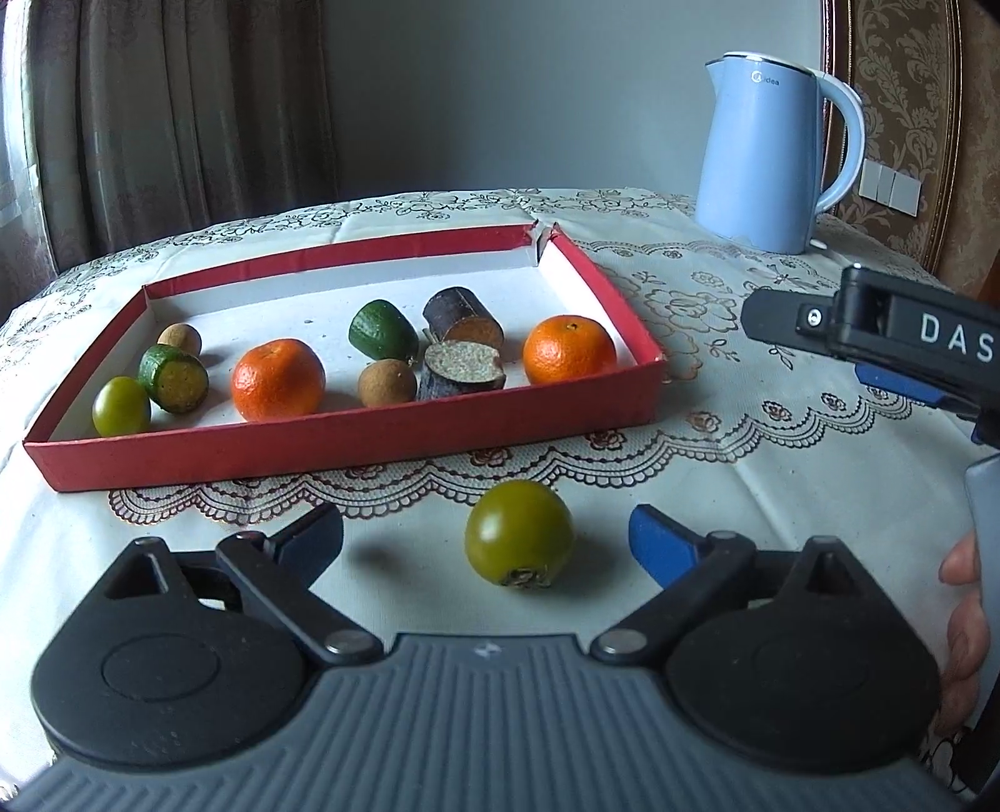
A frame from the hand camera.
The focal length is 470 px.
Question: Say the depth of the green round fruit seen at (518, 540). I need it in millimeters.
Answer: 127 millimeters

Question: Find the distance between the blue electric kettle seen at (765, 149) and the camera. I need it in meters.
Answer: 0.389 meters

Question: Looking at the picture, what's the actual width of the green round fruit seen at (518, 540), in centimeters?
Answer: 3.4 centimeters

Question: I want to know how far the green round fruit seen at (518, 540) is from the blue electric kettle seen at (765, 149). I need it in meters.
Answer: 0.502 meters

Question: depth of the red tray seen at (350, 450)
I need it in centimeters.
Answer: 17.8 centimeters

